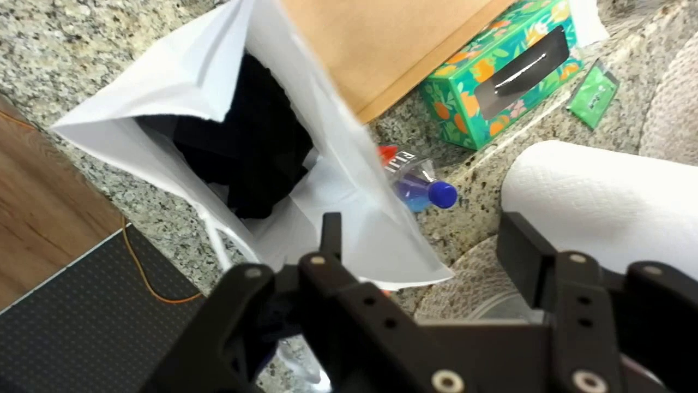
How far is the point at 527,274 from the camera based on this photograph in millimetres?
143

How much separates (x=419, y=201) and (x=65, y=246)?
124.9 centimetres

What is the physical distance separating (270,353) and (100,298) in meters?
1.501

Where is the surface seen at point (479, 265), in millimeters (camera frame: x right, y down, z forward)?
(196, 104, 616)

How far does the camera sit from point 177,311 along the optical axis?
1.452m

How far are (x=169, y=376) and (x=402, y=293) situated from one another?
1.716 ft

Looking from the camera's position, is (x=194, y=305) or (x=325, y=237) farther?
(x=194, y=305)

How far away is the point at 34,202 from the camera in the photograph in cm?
119.6

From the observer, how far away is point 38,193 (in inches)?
47.03

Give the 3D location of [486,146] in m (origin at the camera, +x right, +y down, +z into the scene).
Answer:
(0.195, -0.074, 0.578)

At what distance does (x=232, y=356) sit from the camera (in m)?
0.087

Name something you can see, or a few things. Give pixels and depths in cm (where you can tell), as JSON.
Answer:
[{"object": "bag", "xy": [355, 218]}, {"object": "socks", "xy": [254, 147], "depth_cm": 49.4}]

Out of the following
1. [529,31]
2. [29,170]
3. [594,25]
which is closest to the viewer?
[529,31]

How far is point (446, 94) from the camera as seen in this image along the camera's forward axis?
559 millimetres

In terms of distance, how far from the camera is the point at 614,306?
11.6 centimetres

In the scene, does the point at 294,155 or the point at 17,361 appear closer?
the point at 294,155

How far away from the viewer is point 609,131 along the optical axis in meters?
0.647

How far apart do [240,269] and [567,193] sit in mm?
488
